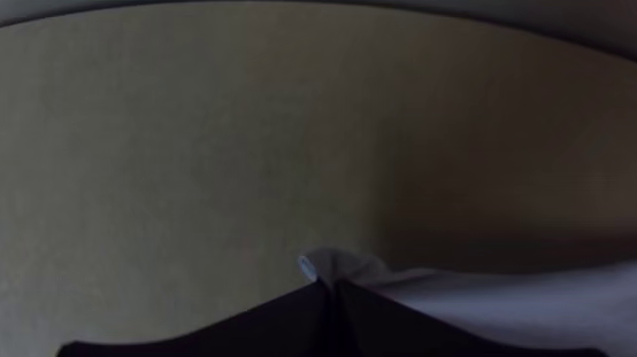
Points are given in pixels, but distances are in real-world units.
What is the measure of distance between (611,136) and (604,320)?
3.63 inches

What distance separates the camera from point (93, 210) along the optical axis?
0.154m

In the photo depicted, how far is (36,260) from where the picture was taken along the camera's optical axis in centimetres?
14.8

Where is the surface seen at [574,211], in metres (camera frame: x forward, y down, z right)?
(0.151, 0.015, 0.114)

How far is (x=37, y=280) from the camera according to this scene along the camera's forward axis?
0.145 meters

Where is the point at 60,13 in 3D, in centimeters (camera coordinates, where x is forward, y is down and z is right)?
(20.6, -11.0, -17.2)

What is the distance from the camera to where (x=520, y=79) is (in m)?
0.169

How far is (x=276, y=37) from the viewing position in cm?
17.5

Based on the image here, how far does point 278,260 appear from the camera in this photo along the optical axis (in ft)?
0.484

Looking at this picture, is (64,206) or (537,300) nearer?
(537,300)

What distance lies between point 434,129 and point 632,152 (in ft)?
0.375

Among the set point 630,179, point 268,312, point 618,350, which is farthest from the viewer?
point 630,179

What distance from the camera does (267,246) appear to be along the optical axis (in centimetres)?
14.9

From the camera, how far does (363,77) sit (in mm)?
168

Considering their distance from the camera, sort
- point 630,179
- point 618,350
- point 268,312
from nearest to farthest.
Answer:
point 268,312, point 618,350, point 630,179

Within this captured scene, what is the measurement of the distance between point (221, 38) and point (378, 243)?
0.117m

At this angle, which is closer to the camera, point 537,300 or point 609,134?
point 537,300

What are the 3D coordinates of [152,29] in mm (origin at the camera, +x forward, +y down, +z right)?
(179, -76, -84)

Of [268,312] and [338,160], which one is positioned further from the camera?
[338,160]

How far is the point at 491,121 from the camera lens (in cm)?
16.3

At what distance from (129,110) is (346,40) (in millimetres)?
105

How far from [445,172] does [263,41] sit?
9.9 centimetres

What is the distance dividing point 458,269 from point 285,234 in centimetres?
6.8
